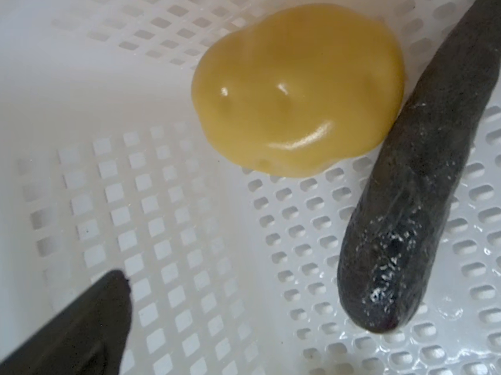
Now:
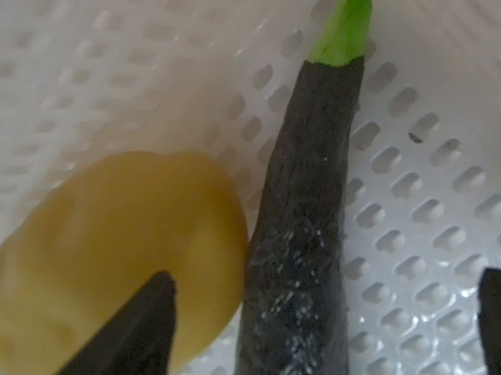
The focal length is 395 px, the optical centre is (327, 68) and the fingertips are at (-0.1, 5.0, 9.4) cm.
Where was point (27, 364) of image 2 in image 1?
[242, 120]
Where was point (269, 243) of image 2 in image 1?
[439, 92]
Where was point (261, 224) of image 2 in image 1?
[430, 81]
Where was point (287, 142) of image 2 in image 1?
[469, 31]
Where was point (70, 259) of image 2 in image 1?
[295, 54]
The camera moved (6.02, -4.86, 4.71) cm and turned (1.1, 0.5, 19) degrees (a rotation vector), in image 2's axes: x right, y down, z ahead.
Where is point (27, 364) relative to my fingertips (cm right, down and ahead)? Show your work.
Same point in image 1: (242, 120)
Lens distortion: small
Corrected for the turn = (242, 120) rotated by (-1.1, -0.5, -19) degrees = (261, 153)
Shift in x = 261 - 27 = 234 px
Pixels from centre = 261 - 327 = -66 px
Depth = (focal length * move right - pixels from centre * move ahead) / shift = (395 * 6.02 - (-66) * 4.71) / 234 = (2377.9 - (-310.86)) / 234 = 2688.76 / 234 = 11.5 cm
Right of the camera ≈ -8.8 cm
Down from the camera ≈ 8.1 cm
From the fingertips = (right, down, depth) - fingertips = (-8.8, 8.1, 11.5) - (-0.1, 5.0, 9.4) = (-8.7, 3.1, 2.1) cm
Would the fingertips close on that exact spot? no
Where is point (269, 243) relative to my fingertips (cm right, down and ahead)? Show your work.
Same point in image 1: (439, 92)
Lens distortion: small
Corrected for the turn = (439, 92) rotated by (-1.1, -0.5, -19) degrees = (438, 62)
Shift in y = 62 - 243 = -181 px
Pixels from centre = 62 - 68 = -6 px
Depth = (focal length * move down - pixels from centre * move ahead) / shift = (395 * (-4.86) - (-6) * 4.71) / (-181) = (-1919.7 - (-28.26)) / (-181) = -1891.44 / (-181) = 10.4 cm
Right of the camera ≈ -1.5 cm
Down from the camera ≈ 4.3 cm
From the fingertips = (right, down, depth) - fingertips = (-1.5, 4.3, 10.4) - (-0.1, 5.0, 9.4) = (-1.4, -0.7, 1.0) cm
Would the fingertips close on that exact spot? maybe
